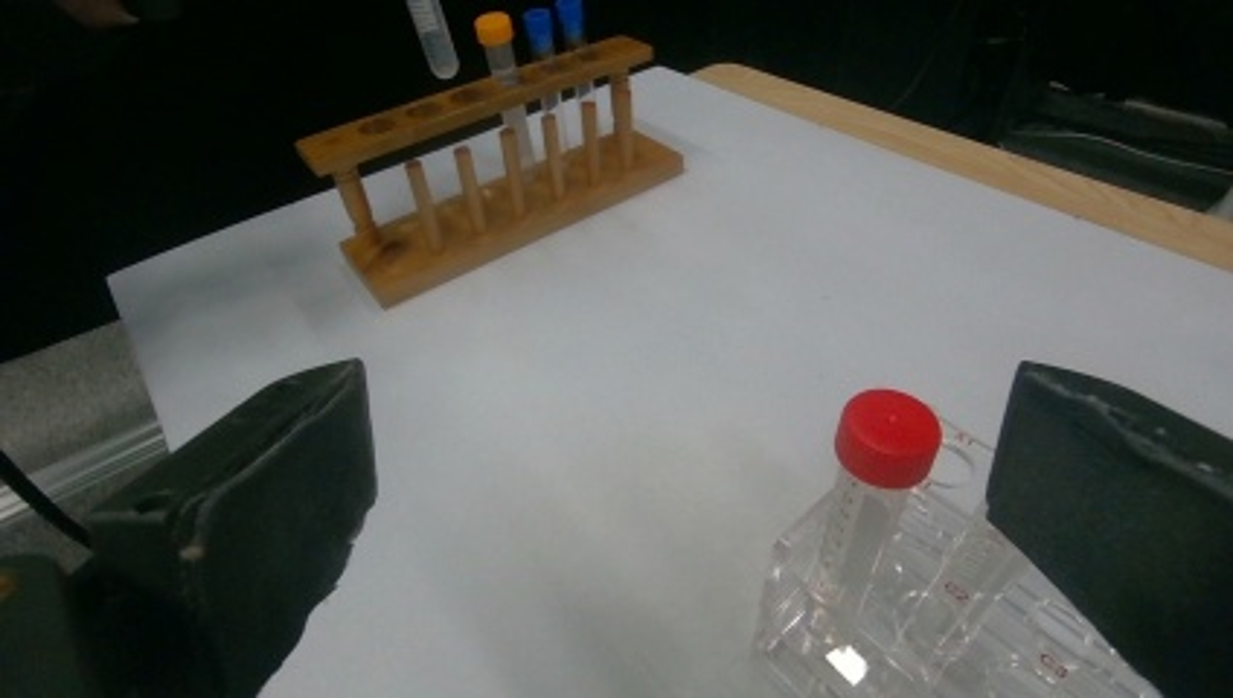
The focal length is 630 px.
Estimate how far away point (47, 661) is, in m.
0.044
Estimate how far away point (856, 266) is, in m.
0.380
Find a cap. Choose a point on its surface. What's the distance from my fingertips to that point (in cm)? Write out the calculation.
Where the fingertips would meet: pixel (665, 385), depth ~ 11.2 cm
Cap: pixel (888, 434), depth ~ 13.3 cm
Ahead = object depth - fingertip depth = 13.3 - 11.2 = 2.1 cm
Right of the fingertips ~ 4.9 cm
Down from the fingertips ~ 1.2 cm
Straight-line distance = sqrt(ahead**2 + right**2 + down**2) = sqrt(2.1**2 + 4.9**2 + 1.2**2) = 5.5 cm
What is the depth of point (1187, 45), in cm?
163.9
